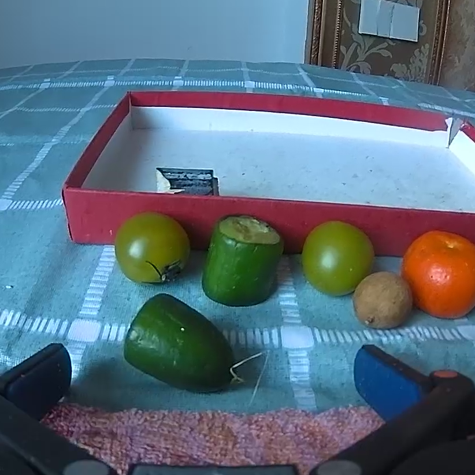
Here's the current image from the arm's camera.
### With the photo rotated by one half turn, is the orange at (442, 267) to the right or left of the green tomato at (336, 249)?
Left.

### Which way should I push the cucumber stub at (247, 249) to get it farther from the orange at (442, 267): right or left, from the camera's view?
Left.

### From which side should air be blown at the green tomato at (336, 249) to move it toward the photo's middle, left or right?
Right.

